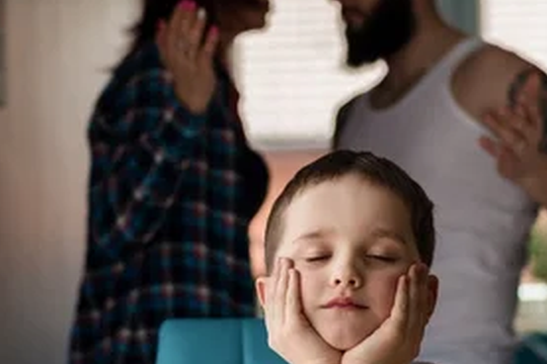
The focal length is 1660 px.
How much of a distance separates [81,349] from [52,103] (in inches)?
34.2

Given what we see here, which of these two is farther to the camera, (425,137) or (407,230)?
(425,137)

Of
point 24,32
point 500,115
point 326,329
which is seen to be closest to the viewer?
point 326,329

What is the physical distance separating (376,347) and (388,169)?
22cm

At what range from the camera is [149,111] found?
11.1ft

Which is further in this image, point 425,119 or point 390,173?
point 425,119

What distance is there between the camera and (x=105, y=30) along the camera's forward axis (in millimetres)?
4754

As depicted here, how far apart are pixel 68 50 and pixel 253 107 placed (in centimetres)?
146

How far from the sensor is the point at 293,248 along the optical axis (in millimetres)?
1483

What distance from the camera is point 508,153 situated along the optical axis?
3001 millimetres

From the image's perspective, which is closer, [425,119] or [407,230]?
[407,230]

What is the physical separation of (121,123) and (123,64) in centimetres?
14

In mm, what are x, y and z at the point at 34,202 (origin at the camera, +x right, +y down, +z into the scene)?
(-540, 48, 3814)

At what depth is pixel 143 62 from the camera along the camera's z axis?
11.4ft

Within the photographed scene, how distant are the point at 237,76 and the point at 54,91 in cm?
167

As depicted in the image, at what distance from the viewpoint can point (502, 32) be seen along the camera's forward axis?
5623 mm

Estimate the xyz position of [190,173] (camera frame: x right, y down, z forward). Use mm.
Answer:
(-163, -17, 3306)

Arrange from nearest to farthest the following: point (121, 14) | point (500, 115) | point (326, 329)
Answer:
1. point (326, 329)
2. point (500, 115)
3. point (121, 14)

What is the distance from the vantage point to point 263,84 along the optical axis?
18.6ft

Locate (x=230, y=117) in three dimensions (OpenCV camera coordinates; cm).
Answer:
(-9, -13, 338)

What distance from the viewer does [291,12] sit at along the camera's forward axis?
5646mm

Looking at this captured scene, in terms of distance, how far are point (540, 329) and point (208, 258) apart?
237 centimetres

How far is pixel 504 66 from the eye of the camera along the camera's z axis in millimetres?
3130
